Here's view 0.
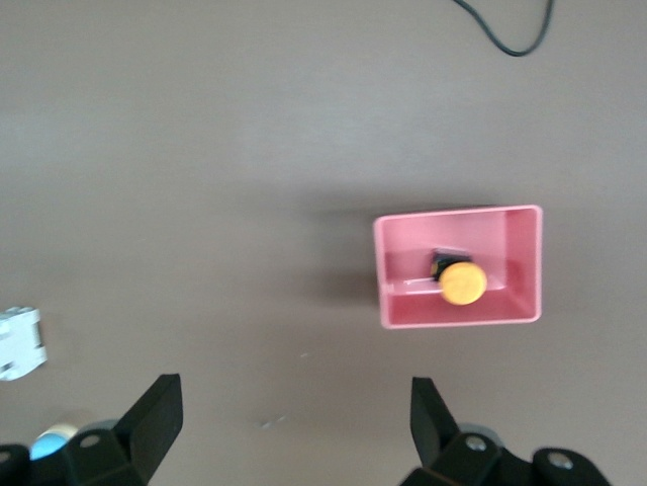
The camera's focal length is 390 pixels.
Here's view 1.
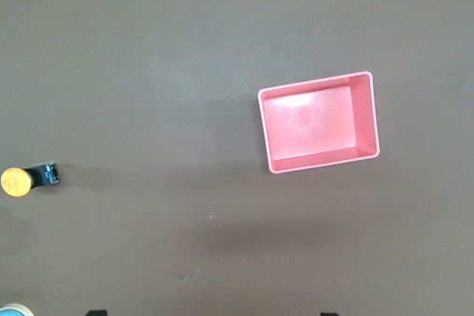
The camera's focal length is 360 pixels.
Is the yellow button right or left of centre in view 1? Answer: Left.
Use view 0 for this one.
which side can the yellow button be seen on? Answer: Right.
